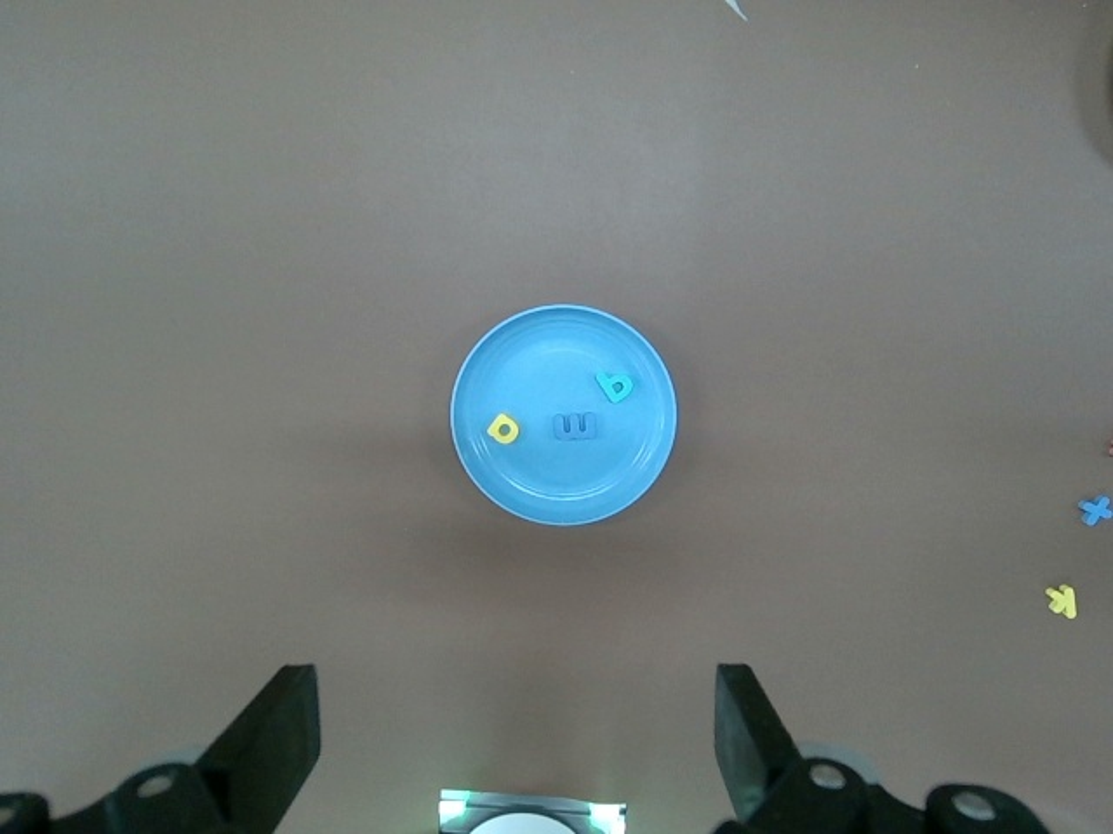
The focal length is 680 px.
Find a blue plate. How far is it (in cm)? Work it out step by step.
Pixel: (562, 395)
Endpoints: (451, 415), (675, 415)
Size in pixels = 675 − 451 = 224 px
Actual size ≈ 19.7 cm
Depth = focal length × actual size / size in pixels = 680 × 19.7 / 224 = 59.8 cm
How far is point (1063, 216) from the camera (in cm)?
57.9
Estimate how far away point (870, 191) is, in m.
0.577
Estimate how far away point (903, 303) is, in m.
0.596
